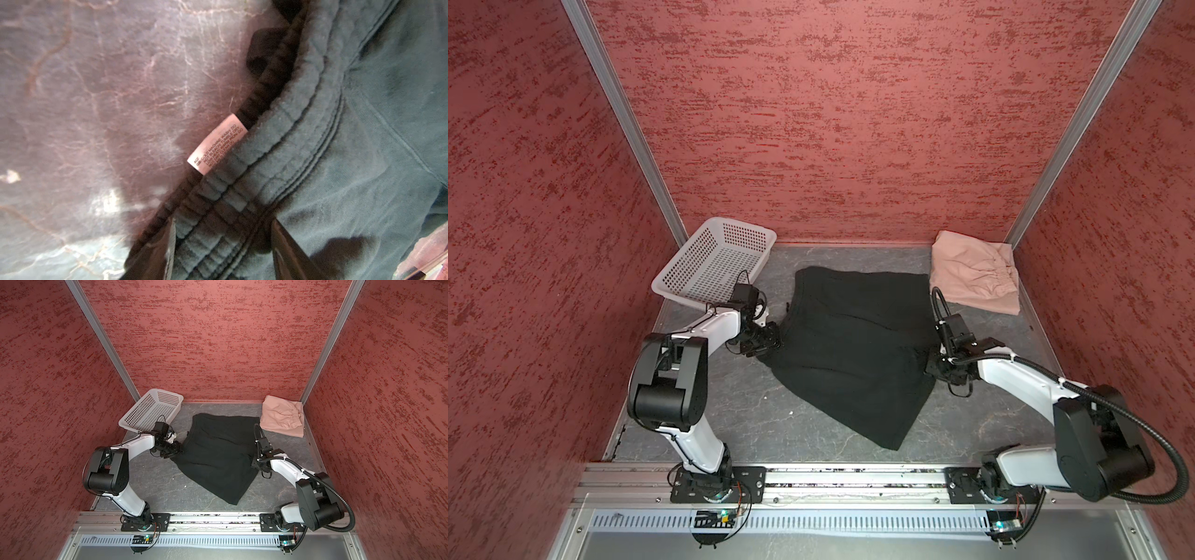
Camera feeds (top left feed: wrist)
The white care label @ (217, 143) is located five centimetres from the end effector's fingertips.
